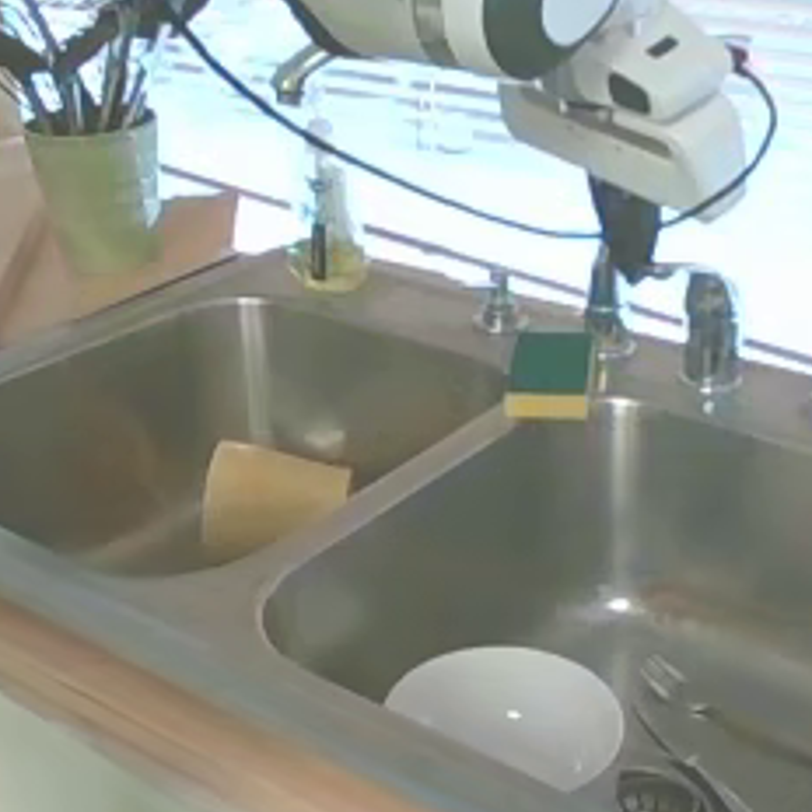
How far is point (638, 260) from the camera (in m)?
0.943
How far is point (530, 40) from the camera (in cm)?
70.9
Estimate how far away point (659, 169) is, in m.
0.841
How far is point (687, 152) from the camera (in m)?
0.802
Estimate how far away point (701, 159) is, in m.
0.809
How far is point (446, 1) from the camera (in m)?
0.705
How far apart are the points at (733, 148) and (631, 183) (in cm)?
7.9
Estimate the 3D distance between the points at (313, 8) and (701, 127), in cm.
23.2
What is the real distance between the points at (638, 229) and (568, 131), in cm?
8.1
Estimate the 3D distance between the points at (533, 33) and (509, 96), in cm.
22.5
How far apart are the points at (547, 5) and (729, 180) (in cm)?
18.0
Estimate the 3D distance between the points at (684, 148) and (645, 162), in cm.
5.1
